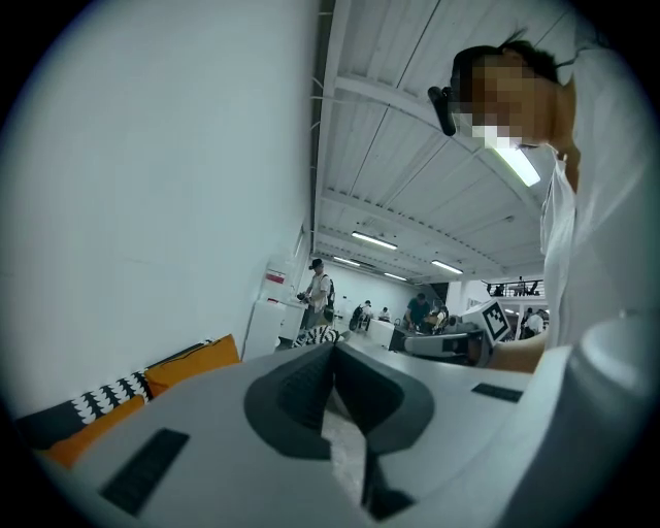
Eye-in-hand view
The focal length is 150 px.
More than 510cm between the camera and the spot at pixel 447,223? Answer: nope
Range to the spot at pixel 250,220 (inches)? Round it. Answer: about 37in
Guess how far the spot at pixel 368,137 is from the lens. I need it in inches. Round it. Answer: about 61in
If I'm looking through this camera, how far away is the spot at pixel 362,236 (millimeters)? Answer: about 3676mm
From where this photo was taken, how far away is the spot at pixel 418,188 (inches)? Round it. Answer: about 82in
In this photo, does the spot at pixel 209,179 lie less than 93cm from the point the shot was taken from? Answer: yep
